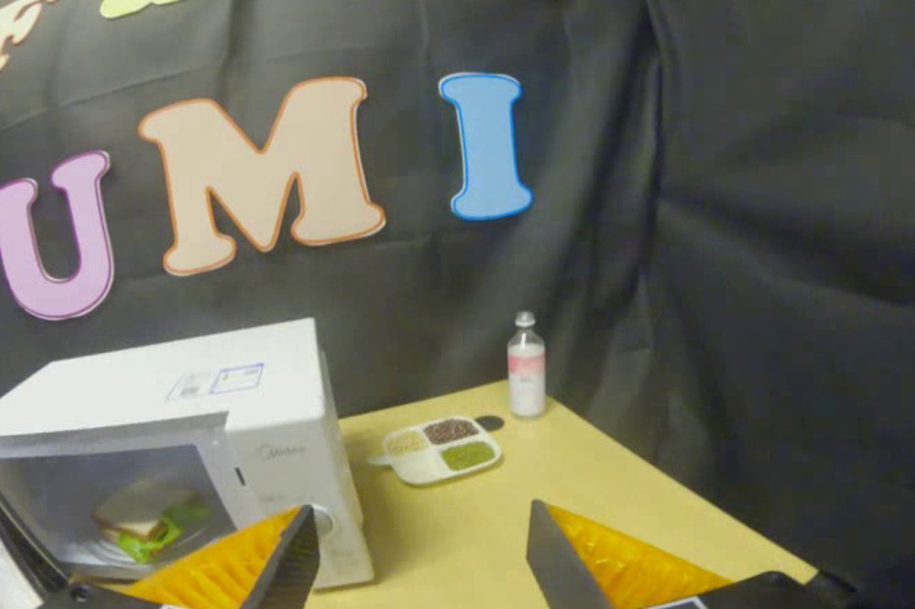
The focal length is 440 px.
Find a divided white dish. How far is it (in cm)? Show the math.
Pixel: (441, 449)
Opposite edges: (383, 465), (492, 436)
Span in pixels = √((492 − 383)² + (465 − 436)²) = 113 px
True span ≈ 16.8 cm
Distance = focal length × true span / span in pixels = 440 × 16.8 / 113 = 65.4 cm
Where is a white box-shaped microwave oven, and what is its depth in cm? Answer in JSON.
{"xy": [186, 429], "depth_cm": 30.2}
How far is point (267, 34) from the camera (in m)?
0.521
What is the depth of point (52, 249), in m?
0.528
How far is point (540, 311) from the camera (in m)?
0.810
